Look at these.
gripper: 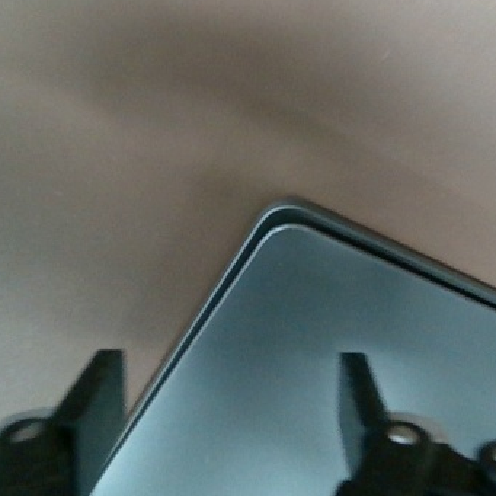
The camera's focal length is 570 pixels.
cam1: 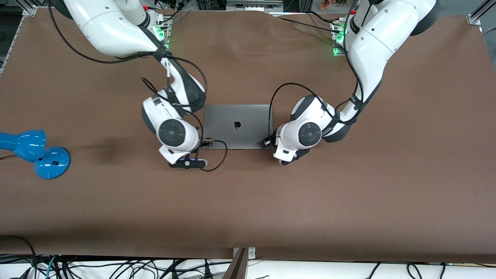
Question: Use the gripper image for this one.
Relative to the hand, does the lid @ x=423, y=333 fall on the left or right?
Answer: right

